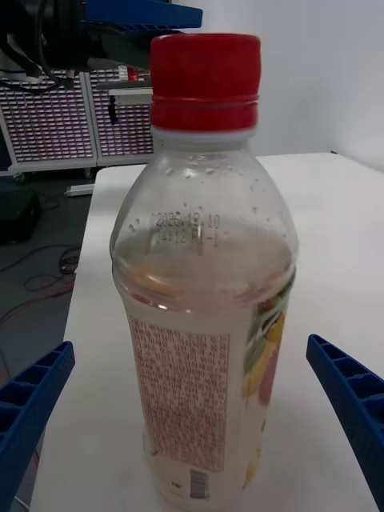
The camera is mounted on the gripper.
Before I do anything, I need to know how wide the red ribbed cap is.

2.9 cm.

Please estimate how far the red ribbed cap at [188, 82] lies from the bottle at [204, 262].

4.8 cm.

